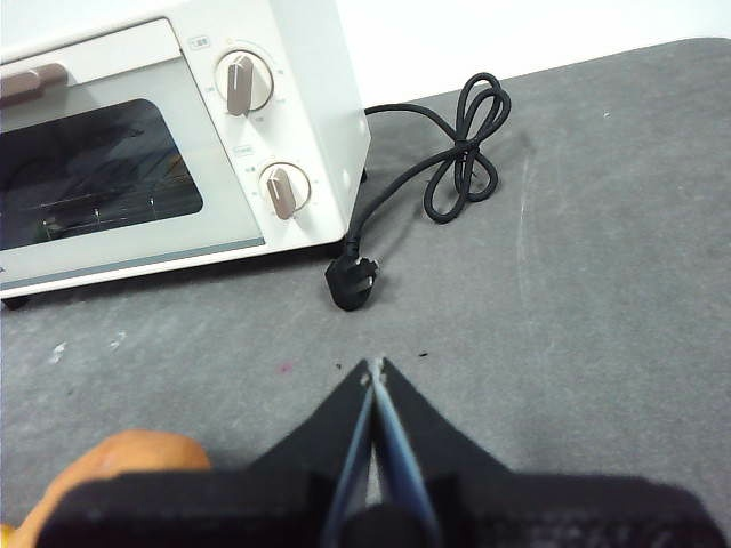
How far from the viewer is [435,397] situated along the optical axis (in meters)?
0.277

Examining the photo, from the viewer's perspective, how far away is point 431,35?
27.06 inches

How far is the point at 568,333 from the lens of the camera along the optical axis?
0.958 ft

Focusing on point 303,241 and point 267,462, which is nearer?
point 267,462

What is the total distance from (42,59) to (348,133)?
0.223 m

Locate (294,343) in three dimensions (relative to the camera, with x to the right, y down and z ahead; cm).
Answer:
(-5.4, 4.7, 34.4)

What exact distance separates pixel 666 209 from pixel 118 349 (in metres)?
0.412

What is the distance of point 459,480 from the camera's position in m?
0.059

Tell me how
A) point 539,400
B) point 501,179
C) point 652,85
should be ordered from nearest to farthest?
1. point 539,400
2. point 501,179
3. point 652,85

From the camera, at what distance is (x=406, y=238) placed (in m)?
0.423

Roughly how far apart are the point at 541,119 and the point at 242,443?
0.457 m

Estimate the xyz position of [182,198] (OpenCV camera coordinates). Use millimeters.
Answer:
(-142, -55, 382)

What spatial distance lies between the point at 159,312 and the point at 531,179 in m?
0.335

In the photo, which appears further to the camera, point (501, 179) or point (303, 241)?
point (501, 179)

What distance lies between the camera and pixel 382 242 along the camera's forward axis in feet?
1.401

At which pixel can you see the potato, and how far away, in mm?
(135, 452), 222 mm

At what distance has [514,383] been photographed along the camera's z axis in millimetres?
272

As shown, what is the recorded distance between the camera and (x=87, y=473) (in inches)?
8.47
